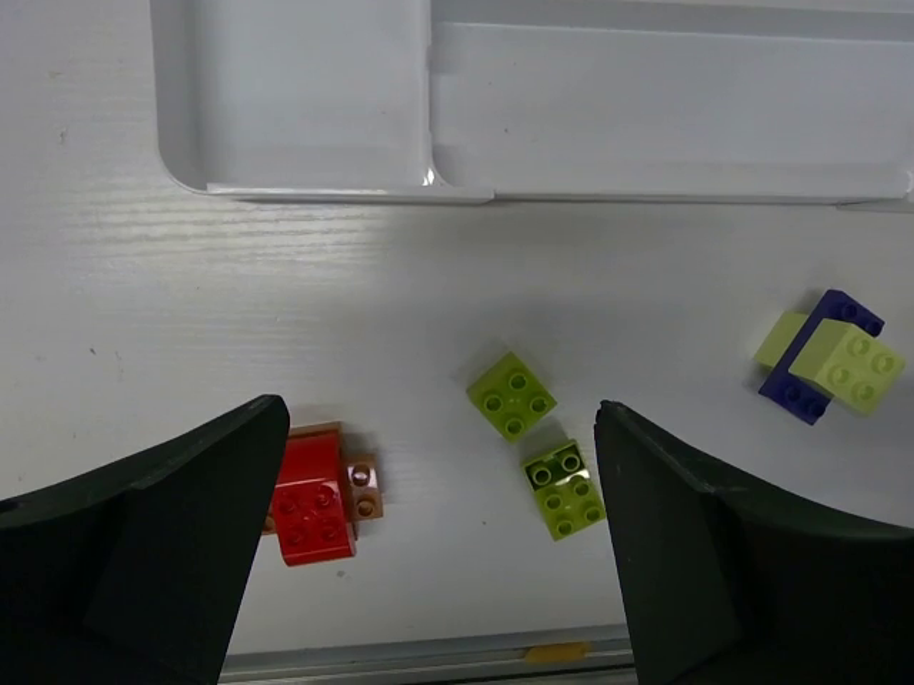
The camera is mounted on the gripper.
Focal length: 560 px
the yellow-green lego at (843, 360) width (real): 41 mm.
